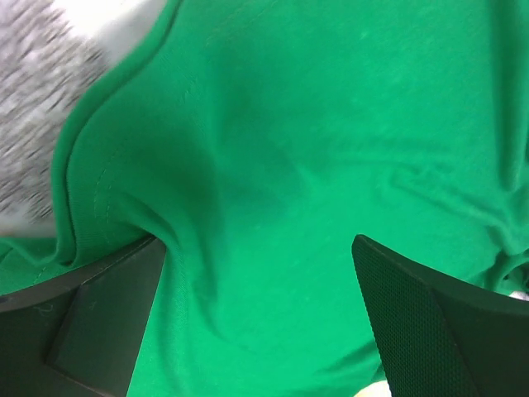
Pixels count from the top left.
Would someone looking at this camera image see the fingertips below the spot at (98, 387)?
No.
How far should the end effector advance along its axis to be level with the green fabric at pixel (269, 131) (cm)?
About 2.5 centimetres.
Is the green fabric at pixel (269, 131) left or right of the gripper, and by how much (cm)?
Right by 0.6 centimetres.
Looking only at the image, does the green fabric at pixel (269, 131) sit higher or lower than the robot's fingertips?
Higher.
